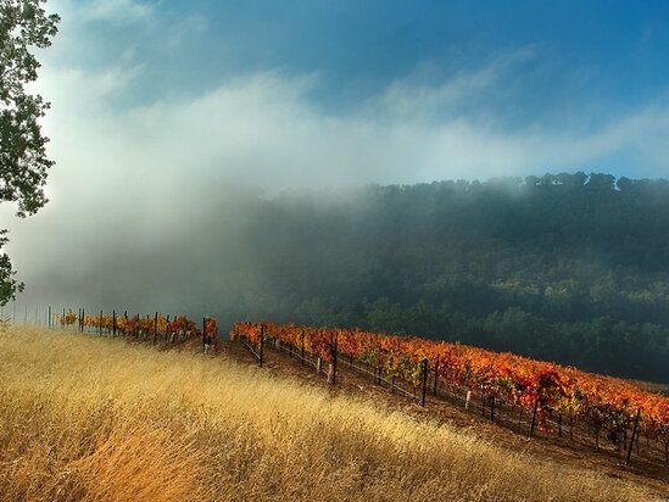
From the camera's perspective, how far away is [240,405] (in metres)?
9.15

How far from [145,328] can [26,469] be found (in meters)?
45.8

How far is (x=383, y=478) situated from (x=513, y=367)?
22155 millimetres

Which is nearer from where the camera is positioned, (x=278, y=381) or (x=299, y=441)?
(x=299, y=441)

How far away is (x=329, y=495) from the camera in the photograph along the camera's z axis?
4.99 meters

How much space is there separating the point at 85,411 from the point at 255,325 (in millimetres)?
37450

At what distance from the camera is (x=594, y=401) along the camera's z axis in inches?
849

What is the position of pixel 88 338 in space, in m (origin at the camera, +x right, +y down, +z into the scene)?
(-11.36, 4.03, 22.48)

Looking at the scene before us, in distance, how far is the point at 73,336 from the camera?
1970cm

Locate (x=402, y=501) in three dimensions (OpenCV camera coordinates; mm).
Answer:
(736, 2747, 5527)

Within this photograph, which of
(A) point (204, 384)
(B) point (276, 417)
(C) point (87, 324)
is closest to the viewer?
(B) point (276, 417)

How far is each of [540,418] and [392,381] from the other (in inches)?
283

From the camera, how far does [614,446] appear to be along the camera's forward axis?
20.9 metres

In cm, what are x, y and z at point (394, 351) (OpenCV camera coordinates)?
(308, 534, 2686)

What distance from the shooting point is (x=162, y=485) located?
4029 millimetres

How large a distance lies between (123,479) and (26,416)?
211 centimetres

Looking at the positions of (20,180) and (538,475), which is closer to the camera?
(538,475)

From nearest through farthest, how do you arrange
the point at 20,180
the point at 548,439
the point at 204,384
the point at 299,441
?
the point at 299,441 → the point at 204,384 → the point at 20,180 → the point at 548,439

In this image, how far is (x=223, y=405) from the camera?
8.76m

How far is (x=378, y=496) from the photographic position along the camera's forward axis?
17.9 ft

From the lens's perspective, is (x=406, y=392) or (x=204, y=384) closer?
(x=204, y=384)

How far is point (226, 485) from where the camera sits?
4724 mm

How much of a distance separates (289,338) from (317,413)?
26.4 meters
